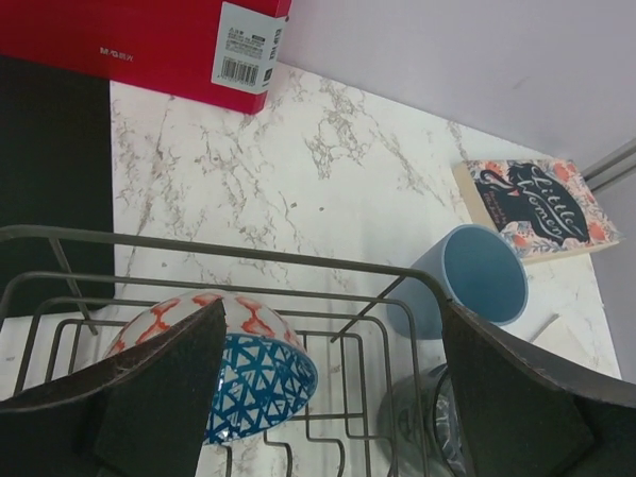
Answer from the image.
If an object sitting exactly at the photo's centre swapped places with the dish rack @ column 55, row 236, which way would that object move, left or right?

left

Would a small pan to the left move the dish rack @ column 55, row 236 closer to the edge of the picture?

no

